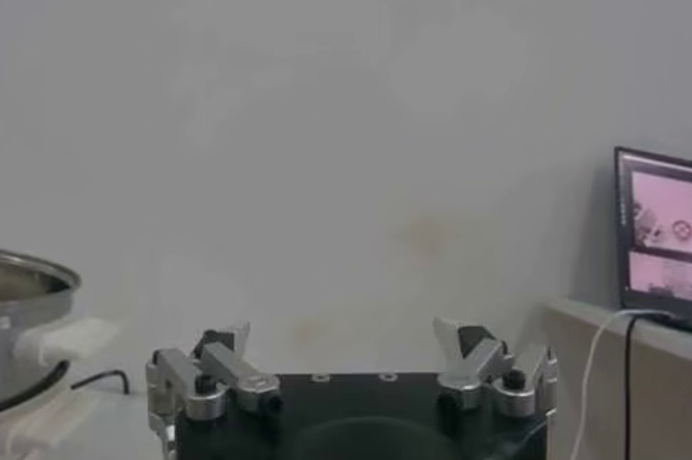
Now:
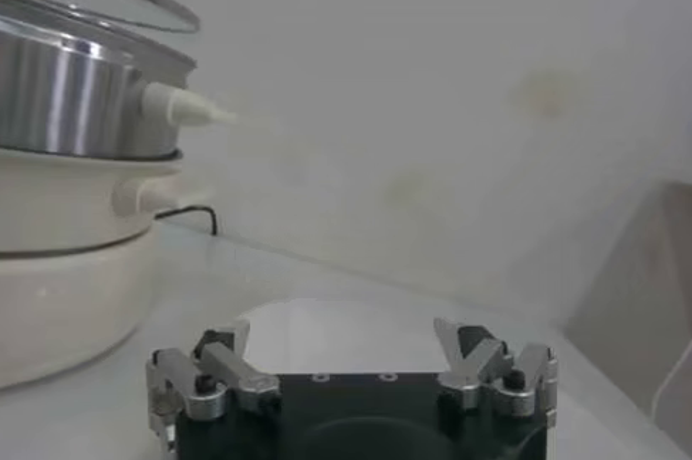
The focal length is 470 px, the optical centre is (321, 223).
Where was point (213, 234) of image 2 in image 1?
[127, 394]
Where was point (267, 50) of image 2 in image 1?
[176, 211]
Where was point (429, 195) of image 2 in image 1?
[337, 333]
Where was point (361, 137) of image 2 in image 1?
[269, 284]
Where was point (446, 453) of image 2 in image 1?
on the gripper
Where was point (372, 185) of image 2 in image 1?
[283, 328]
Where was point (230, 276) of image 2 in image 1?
[139, 446]
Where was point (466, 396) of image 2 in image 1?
on the gripper
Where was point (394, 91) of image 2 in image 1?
[295, 241]
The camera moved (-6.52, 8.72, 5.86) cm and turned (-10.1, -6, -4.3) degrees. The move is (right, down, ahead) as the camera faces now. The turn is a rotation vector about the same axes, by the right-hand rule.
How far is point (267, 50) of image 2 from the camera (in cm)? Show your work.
Same point in image 1: (176, 211)
Lens distortion: small
Without the rotation = (176, 211) rotated by (10.1, 6, 4.3) degrees = (230, 119)
Parallax in y = 119 - 50 = 69 px
Pixels from centre = 119 - 223 = -104 px
Depth = (focal length * move down - pixels from centre * move ahead) / parallax = (470 * 8.72 - (-104) * 5.86) / 69 = (4098.4 - (-609.44)) / 69 = 4707.84 / 69 = 68.2 cm
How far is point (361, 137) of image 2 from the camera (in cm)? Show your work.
Same point in image 1: (269, 284)
Lens distortion: small
Without the rotation = (269, 284) rotated by (10.1, 6, 4.3) degrees = (317, 199)
Parallax in y = 199 - 137 = 62 px
Pixels from centre = 199 - 223 = -24 px
Depth = (focal length * move down - pixels from centre * move ahead) / parallax = (470 * 8.72 - (-24) * 5.86) / 62 = (4098.4 - (-140.64)) / 62 = 4239.04 / 62 = 68.4 cm
